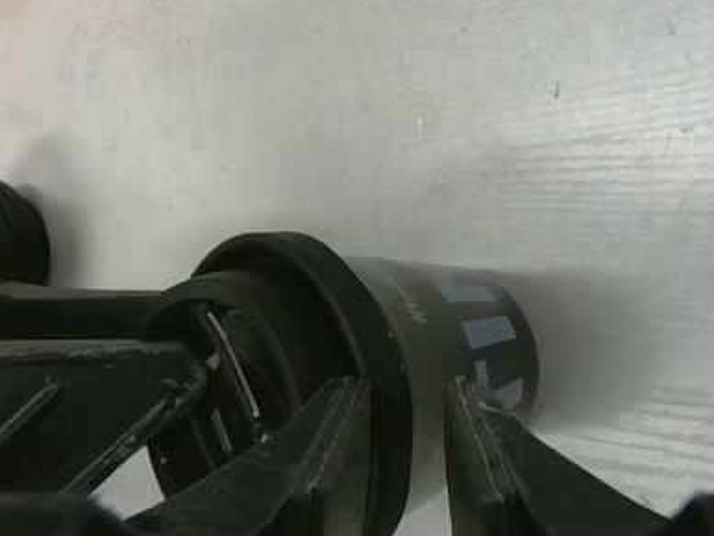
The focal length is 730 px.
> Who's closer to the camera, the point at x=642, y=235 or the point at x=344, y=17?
the point at x=642, y=235
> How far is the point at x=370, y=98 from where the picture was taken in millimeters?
279 millimeters
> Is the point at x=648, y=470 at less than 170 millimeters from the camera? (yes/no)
no
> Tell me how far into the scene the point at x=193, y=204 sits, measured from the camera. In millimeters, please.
354 millimeters
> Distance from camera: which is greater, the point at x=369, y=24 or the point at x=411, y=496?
the point at x=369, y=24
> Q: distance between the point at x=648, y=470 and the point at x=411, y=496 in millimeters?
88 millimeters
